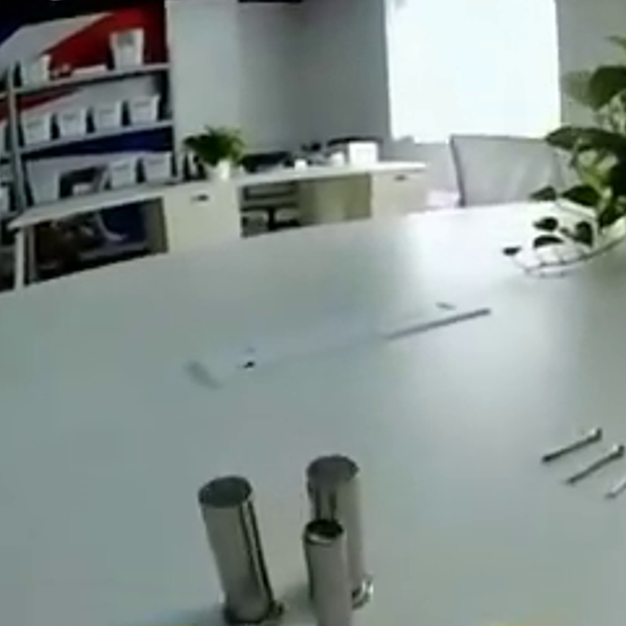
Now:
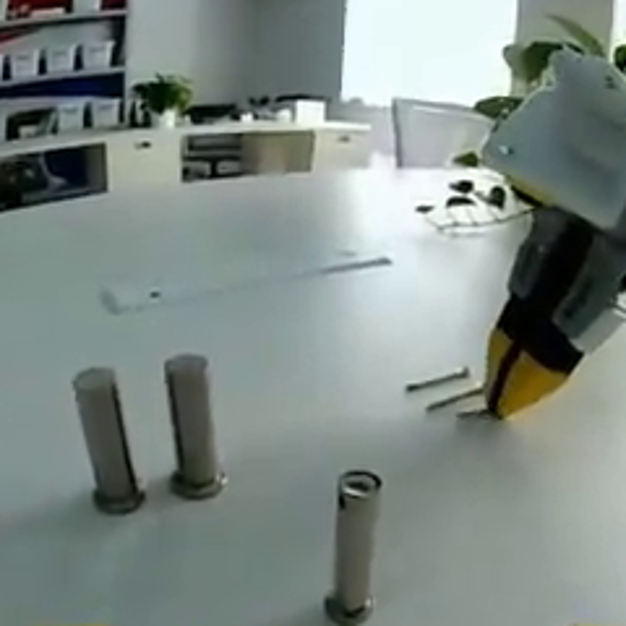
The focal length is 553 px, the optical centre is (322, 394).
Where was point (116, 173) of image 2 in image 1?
[174, 228]
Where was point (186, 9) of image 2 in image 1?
[228, 59]
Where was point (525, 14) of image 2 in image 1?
[565, 37]
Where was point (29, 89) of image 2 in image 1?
[79, 148]
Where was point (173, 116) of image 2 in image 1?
[227, 167]
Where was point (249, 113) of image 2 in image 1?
[302, 159]
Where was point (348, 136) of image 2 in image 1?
[404, 176]
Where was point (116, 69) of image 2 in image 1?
[164, 123]
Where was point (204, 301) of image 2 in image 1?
[303, 368]
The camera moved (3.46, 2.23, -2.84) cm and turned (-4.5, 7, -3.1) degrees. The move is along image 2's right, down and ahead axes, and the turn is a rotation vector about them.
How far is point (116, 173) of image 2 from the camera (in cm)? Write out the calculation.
Match in image 1: (174, 228)
Lens distortion: too large to triangulate
Estimated depth ≈ 253.8 cm
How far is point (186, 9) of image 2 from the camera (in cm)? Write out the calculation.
Match in image 1: (228, 59)
Lens distortion: too large to triangulate
Estimated depth ≈ 423.6 cm
